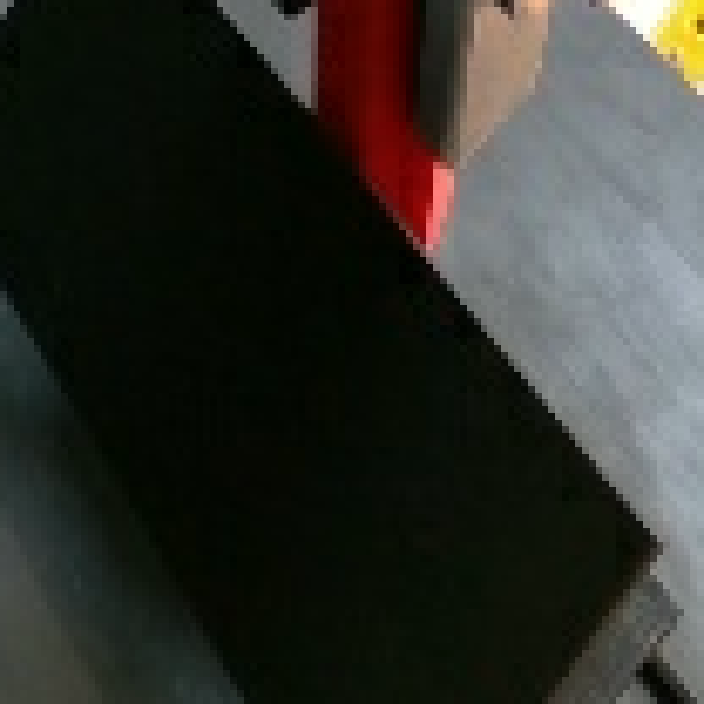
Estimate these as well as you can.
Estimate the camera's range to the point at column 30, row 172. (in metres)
About 0.168 meters

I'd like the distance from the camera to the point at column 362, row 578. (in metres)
About 0.138 meters

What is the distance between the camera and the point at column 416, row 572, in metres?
About 0.136 meters

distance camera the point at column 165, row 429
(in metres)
About 0.153 meters

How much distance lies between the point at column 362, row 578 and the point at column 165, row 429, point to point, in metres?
About 0.034 meters

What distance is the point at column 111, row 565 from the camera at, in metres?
About 0.138 meters

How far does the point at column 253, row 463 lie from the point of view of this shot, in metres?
About 0.147 meters

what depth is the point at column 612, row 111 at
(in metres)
About 0.468 meters

